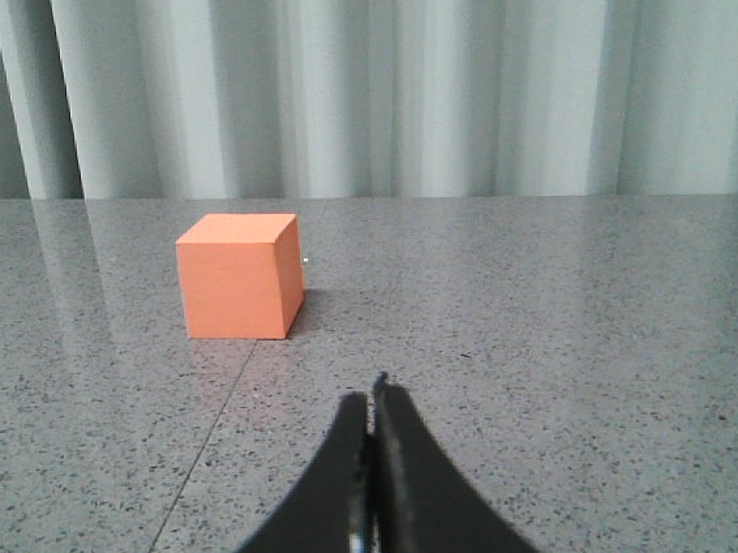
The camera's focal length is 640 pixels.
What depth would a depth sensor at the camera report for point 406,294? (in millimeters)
approximately 445mm
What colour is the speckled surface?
Grey
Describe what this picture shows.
An orange block sits on a speckled grey surface in front of a pale, ridged backdrop, with a dark pointed gripper at the bottom edge.
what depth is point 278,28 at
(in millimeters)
approximately 675mm
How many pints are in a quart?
Two pints
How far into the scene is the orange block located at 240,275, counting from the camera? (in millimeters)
approximately 376mm
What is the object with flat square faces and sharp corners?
It is a plain block.
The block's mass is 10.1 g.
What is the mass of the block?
The block's mass is 10.1 g.
